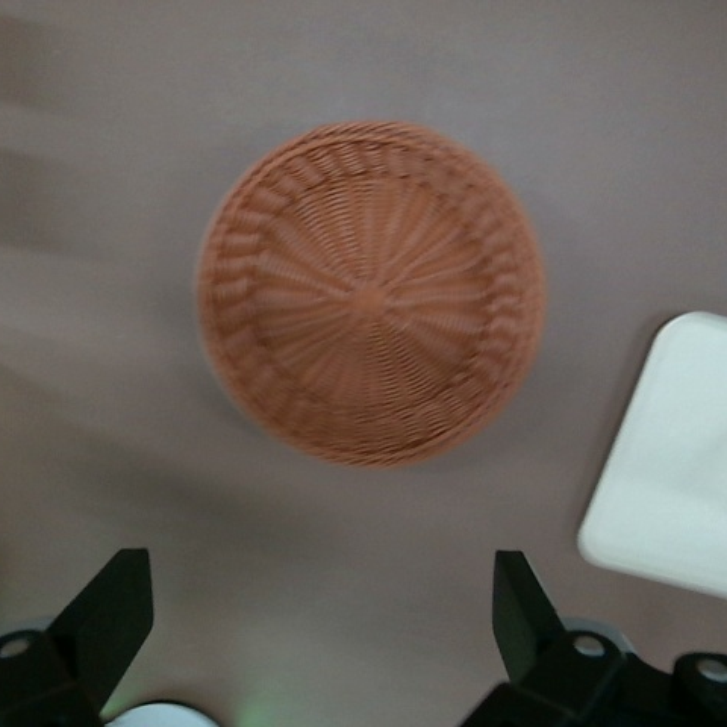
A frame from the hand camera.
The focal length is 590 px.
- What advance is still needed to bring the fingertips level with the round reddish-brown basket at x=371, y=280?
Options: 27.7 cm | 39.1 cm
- 39.1 cm
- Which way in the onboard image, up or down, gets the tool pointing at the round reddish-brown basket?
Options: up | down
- up
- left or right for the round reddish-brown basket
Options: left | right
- right
